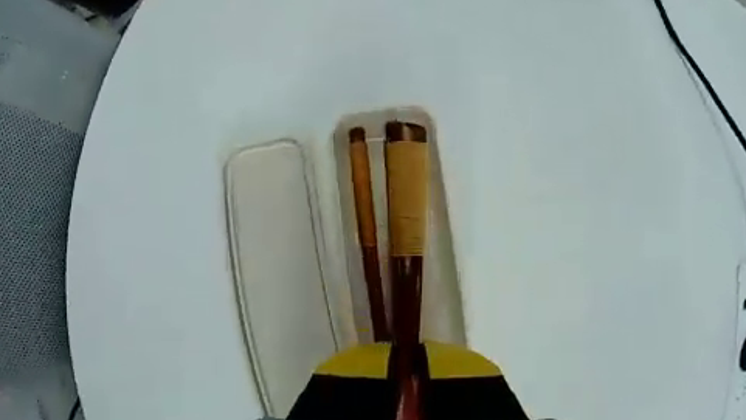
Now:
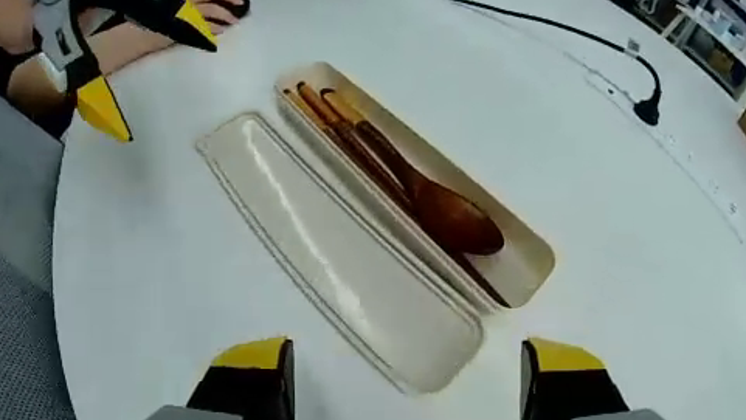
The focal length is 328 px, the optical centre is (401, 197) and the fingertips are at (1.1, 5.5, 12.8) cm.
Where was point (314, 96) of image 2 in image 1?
[362, 172]
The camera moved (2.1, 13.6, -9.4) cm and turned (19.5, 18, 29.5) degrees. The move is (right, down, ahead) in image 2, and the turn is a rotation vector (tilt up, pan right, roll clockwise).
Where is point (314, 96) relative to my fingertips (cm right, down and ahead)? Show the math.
In image 1: (362, 172)
Lens distortion: small
Without the rotation = (362, 172) rotated by (-19.5, -18, -29.5) degrees = (271, 340)
Shift in y = 340 - 96 = 244 px
Pixels from centre = 340 - 197 = 143 px
Depth = (focal length × move down - pixels from centre × move ahead) / shift = (328 × 13.6 - 143 × (-9.4)) / 244 = (4460.8 - (-1344.2)) / 244 = 5805 / 244 = 23.8 cm
Right of the camera ≈ -6.7 cm
Down from the camera ≈ -7.7 cm
Offset = (right, down, depth) - fingertips = (-6.7, -7.7, 23.8) - (1.1, 5.5, 12.8) = (-7.8, -13.2, 11.0) cm
Between the fingers? no
